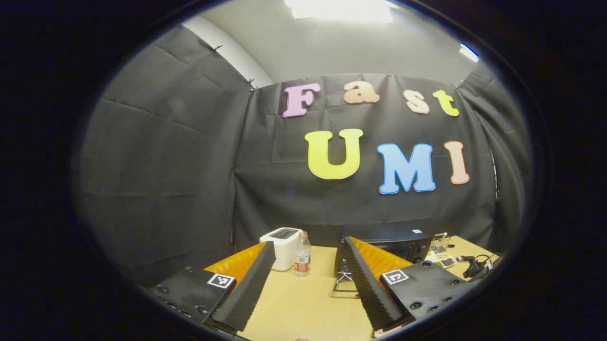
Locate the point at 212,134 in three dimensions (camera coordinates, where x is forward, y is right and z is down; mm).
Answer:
(811, -583, -279)

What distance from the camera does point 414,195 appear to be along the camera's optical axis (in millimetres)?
687

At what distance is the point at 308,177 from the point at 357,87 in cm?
86.1

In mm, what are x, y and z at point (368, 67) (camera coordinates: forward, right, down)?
(1666, 1022, -1915)

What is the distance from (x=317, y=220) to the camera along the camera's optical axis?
2.723ft

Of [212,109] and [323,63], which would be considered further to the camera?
[323,63]

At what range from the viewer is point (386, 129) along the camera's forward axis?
814 millimetres

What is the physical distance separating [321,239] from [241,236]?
1.819 feet

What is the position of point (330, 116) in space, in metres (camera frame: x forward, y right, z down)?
(0.942, 0.178, -0.431)

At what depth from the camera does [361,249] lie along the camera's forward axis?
4.49 inches

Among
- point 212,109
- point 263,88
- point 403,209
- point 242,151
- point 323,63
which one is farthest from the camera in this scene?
point 323,63

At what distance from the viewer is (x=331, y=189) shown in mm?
839

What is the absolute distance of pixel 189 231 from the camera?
1.832 feet

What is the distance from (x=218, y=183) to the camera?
81.5 centimetres

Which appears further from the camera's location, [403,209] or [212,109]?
[212,109]

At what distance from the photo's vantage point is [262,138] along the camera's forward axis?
3.416ft

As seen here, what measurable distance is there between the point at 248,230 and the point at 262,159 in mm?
562

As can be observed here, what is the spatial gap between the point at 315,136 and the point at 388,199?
2.020 ft

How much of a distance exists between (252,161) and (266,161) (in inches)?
4.05

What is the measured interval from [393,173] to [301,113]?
0.768 meters

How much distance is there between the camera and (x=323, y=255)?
68.8cm

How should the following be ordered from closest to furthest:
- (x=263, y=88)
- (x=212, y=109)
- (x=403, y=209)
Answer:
(x=403, y=209)
(x=212, y=109)
(x=263, y=88)

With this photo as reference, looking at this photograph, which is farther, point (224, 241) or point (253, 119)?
point (253, 119)
